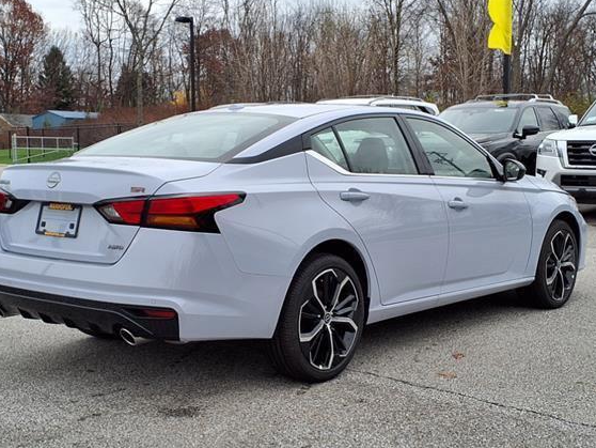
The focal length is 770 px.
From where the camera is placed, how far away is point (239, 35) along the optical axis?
1745 inches

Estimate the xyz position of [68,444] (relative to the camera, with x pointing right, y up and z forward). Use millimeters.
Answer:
(-1066, -1023, 3571)

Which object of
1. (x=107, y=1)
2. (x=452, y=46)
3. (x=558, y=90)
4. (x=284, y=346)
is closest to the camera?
(x=284, y=346)

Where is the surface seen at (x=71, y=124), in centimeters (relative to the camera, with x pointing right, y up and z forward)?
(-1506, 659, 5103)

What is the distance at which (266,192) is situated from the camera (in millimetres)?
4069

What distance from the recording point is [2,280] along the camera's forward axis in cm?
427

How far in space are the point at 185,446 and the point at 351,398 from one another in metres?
1.03

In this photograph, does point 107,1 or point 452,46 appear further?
point 107,1

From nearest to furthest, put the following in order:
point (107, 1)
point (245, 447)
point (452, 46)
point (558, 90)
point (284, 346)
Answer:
point (245, 447), point (284, 346), point (452, 46), point (107, 1), point (558, 90)

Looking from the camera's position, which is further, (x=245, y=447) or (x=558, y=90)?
(x=558, y=90)

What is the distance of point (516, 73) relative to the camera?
4214cm

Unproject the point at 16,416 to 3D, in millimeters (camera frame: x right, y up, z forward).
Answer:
(-1449, -990, 3948)

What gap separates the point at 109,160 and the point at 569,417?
2775 millimetres

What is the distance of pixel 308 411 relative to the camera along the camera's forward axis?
3.95 m

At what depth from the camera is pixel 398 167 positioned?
507 centimetres

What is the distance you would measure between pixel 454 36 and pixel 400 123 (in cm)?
2746

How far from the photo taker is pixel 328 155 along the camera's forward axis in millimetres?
4607

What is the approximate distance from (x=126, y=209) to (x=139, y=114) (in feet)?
120

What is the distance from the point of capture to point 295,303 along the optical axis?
13.7ft

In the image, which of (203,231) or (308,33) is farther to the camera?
(308,33)

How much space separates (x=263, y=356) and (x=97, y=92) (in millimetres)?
75809

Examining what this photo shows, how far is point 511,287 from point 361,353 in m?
1.54

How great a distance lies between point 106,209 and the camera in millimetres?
3905
